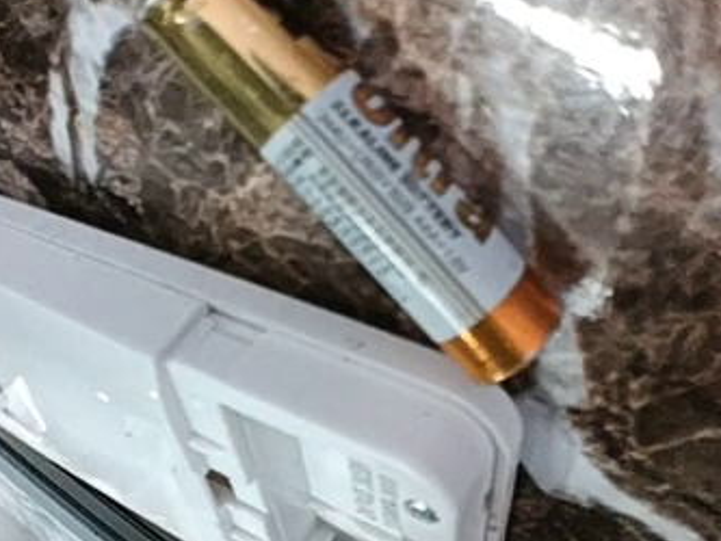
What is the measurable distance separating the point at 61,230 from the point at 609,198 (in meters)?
0.07

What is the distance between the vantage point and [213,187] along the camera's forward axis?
3.19 inches

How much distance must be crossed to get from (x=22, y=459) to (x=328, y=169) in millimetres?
211

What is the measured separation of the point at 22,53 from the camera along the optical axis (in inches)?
3.33

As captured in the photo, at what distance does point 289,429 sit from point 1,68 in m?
0.06

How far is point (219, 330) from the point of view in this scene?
0.08 metres

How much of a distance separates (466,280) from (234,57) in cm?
2.5

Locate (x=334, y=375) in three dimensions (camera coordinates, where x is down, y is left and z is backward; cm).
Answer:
(1.1, 0.3, -7.4)

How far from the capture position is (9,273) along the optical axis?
8.9 centimetres

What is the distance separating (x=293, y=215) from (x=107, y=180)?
1.19 inches

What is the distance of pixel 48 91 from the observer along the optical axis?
3.42 inches

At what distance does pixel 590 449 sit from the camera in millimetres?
74

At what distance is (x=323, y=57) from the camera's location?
0.06 m

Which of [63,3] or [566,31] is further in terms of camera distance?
[63,3]

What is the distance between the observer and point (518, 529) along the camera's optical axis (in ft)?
0.30

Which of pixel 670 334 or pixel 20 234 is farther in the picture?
pixel 20 234

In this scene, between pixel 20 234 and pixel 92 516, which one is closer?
pixel 20 234

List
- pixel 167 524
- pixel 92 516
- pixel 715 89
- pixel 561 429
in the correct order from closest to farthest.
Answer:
pixel 715 89 < pixel 561 429 < pixel 167 524 < pixel 92 516

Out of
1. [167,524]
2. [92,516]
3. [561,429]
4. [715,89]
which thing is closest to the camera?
[715,89]

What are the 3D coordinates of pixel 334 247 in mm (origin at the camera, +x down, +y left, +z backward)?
(-2, 3, -77)

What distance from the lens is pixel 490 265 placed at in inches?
2.29

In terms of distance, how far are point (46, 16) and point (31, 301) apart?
3.5cm

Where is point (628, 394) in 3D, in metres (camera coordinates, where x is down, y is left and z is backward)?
(0.012, -0.026, -0.067)
